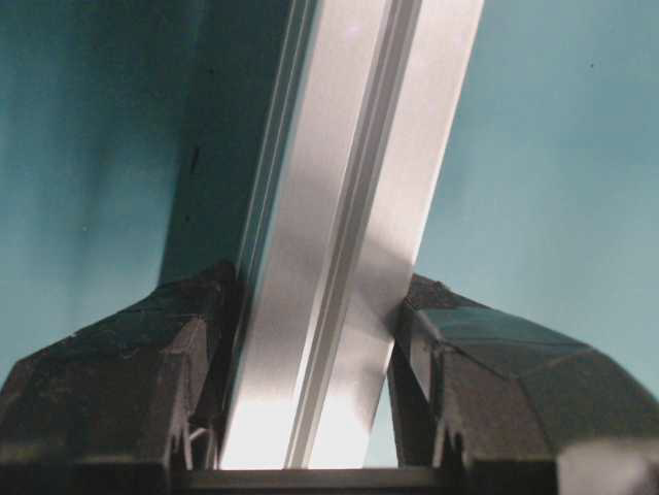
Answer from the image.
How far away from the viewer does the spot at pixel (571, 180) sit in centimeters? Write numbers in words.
nineteen centimetres
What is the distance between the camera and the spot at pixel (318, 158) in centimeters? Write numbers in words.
eleven centimetres
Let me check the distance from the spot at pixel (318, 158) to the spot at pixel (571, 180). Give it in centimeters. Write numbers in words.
ten centimetres
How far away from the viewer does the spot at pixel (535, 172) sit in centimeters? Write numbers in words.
nineteen centimetres
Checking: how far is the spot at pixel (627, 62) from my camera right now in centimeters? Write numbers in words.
eighteen centimetres
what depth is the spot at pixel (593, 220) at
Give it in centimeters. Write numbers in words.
nineteen centimetres
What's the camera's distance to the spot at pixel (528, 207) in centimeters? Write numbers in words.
nineteen centimetres
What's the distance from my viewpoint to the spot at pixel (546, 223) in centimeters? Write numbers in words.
nineteen centimetres
